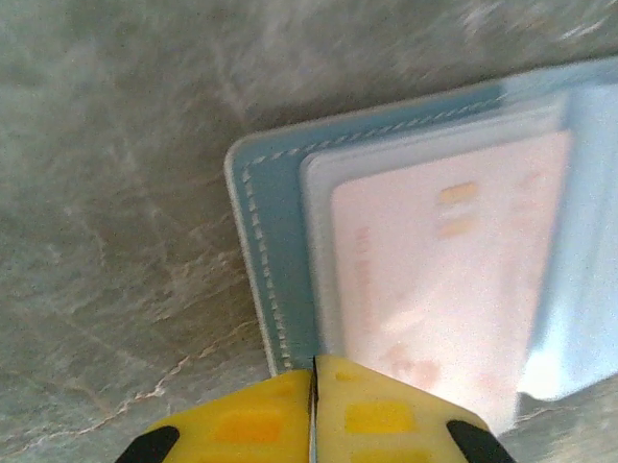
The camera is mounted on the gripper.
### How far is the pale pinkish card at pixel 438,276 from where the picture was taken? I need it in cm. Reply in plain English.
From the lens, the pale pinkish card at pixel 438,276 is about 9.8 cm away.

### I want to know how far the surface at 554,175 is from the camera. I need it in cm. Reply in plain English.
The distance between the lens and the surface at 554,175 is 9.7 cm.

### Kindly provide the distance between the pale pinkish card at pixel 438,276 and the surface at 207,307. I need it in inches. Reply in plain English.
The pale pinkish card at pixel 438,276 and the surface at 207,307 are 2.1 in apart.

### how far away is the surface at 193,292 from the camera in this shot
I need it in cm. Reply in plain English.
In this image, the depth of the surface at 193,292 is roughly 9.0 cm.

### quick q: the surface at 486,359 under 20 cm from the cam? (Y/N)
Y

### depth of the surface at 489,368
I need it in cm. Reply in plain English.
The surface at 489,368 appears at a camera distance of 11.6 cm.

